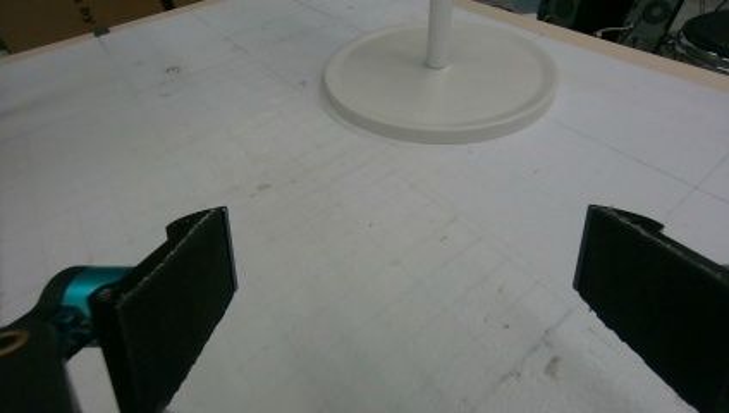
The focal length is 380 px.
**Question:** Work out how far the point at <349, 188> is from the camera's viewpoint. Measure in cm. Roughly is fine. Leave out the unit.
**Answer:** 25

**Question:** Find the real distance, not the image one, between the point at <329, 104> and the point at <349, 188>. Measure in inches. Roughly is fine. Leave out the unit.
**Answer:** 4

